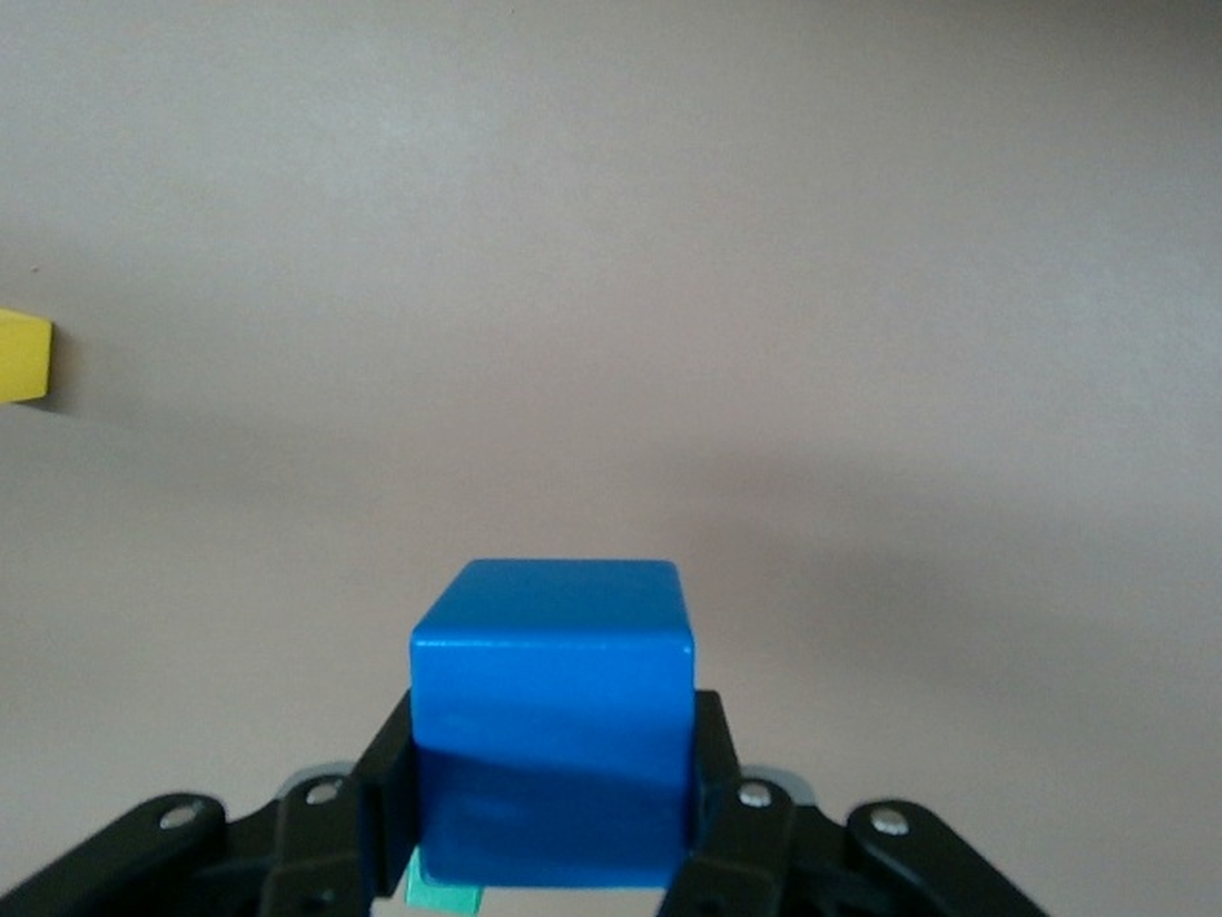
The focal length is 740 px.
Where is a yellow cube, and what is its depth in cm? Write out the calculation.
Location: (23, 333)
Opposite edges: (25, 316), (25, 398)
Size in pixels = 398 - 316 = 82 px
Real size ≈ 5.0 cm
Distance = focal length * real size / size in pixels = 740 * 5.0 / 82 = 45.1 cm
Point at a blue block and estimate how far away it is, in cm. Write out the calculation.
Location: (554, 667)
Opposite edges: (413, 724), (692, 724)
Size in pixels = 692 - 413 = 279 px
Real size ≈ 5.1 cm
Distance = focal length * real size / size in pixels = 740 * 5.1 / 279 = 13.5 cm
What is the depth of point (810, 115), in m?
0.404
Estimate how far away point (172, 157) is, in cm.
42.9
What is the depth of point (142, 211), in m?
0.437
